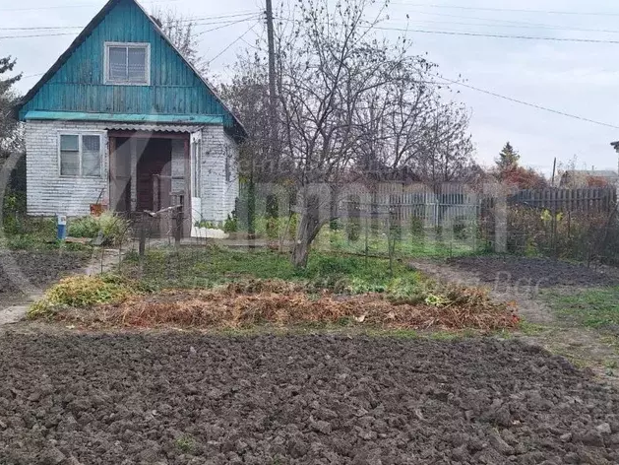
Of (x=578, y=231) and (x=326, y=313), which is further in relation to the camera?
(x=578, y=231)

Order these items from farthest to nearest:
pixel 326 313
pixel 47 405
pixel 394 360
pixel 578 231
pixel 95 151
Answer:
1. pixel 95 151
2. pixel 578 231
3. pixel 326 313
4. pixel 394 360
5. pixel 47 405

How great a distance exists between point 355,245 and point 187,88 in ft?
18.7

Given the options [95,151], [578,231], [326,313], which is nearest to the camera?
[326,313]

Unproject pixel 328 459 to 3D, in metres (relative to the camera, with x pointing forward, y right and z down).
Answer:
(3.57, 0.09, 1.16)

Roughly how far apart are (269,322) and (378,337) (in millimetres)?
1303

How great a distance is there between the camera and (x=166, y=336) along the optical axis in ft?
21.3

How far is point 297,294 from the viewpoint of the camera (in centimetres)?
843

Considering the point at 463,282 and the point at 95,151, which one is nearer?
the point at 463,282

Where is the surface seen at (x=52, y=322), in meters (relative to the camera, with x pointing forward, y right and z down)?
(7.29, -2.72, 0.95)

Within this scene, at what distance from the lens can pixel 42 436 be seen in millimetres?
3809

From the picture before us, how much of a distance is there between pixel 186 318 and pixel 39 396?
2.74 m

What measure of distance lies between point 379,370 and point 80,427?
89.0 inches

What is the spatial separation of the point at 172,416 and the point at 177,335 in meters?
2.40

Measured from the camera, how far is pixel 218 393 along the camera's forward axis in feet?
15.0

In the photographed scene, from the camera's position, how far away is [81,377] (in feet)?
16.2

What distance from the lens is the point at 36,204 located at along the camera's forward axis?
56.2 ft

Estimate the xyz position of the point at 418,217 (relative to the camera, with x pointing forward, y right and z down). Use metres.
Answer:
(20.42, 3.15, -0.44)

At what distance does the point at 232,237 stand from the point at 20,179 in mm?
5744

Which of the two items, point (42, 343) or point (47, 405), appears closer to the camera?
point (47, 405)

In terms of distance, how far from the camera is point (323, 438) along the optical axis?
3.87m

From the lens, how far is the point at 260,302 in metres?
7.57

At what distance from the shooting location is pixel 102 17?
55.2 ft
